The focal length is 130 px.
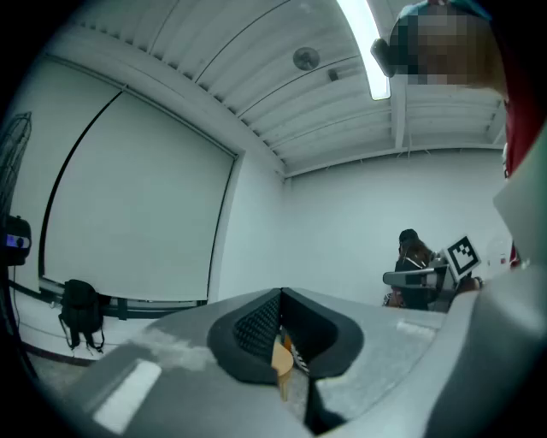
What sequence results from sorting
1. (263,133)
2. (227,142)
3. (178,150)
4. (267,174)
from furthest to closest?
(267,174) > (263,133) > (227,142) > (178,150)

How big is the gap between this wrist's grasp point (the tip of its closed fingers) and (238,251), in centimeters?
137.6

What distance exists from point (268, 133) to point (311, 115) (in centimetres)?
60.4

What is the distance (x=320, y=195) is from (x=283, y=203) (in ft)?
2.079

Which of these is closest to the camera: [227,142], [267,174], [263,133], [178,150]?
[178,150]

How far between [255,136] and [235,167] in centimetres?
51.9

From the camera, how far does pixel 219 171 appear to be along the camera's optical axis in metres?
1.455

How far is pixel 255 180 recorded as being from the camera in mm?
1680

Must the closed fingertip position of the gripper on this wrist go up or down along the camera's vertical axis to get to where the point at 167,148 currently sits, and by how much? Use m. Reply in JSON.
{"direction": "up", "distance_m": 0.767}

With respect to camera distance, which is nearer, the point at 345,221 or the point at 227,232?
the point at 227,232

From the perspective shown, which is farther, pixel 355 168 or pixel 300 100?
pixel 355 168

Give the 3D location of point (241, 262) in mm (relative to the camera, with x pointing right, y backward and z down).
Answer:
(-385, -1406, 481)

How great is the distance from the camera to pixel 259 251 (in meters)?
1.643

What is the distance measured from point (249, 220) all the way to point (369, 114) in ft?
6.274

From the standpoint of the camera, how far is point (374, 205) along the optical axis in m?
1.379

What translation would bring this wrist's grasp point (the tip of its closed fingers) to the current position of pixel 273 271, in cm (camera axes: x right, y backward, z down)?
(-2.7, -172.5, 71.1)

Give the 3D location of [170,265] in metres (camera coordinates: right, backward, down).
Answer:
(-0.973, -0.971, 0.424)

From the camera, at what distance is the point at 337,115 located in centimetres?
117.1

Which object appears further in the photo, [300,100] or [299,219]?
[299,219]

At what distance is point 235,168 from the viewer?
1569 millimetres

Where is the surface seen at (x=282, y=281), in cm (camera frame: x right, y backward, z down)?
(10.9, -183.5, 91.9)

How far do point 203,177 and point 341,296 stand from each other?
7.001 ft

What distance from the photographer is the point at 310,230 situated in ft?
5.917

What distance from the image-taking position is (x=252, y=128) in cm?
150.9

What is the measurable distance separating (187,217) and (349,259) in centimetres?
186.7

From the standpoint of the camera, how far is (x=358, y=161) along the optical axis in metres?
1.610

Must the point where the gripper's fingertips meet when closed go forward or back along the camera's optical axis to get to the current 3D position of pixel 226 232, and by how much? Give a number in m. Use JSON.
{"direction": "forward", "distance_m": 1.188}
